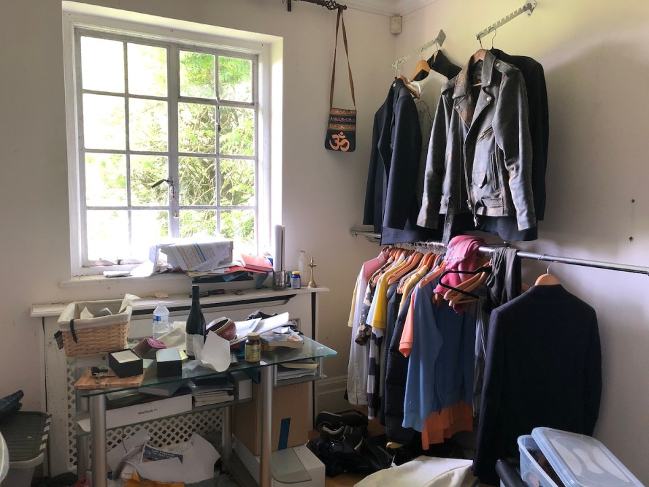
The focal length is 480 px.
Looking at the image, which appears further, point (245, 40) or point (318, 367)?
point (245, 40)

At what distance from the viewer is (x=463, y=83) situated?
2.10 metres

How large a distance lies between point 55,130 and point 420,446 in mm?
2258

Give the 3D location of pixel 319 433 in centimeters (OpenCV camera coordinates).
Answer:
(-3, 108, 275)

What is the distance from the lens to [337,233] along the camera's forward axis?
294 cm

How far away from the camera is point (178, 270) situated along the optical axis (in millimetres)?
2516

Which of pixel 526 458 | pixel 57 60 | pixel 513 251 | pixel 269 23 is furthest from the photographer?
pixel 269 23

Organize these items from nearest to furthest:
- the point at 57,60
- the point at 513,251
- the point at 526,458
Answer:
the point at 526,458 → the point at 513,251 → the point at 57,60

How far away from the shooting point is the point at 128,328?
5.92ft

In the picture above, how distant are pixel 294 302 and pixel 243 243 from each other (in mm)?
478

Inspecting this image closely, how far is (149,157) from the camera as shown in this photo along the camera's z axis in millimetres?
2576

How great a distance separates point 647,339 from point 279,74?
2.13 m

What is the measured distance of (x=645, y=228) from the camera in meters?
1.73

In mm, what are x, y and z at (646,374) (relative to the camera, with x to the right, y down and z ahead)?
(1155, 469, 1736)

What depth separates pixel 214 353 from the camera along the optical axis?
1.71m

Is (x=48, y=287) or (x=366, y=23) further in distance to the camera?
(x=366, y=23)

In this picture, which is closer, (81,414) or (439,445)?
(81,414)

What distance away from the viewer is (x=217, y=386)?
1.83 metres

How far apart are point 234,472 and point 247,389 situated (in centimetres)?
58

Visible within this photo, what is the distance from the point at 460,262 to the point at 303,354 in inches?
29.6

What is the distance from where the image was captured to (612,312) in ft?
6.05

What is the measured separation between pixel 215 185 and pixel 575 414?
2061 mm

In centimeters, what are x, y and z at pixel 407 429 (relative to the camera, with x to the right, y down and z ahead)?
(38, 85, 221)
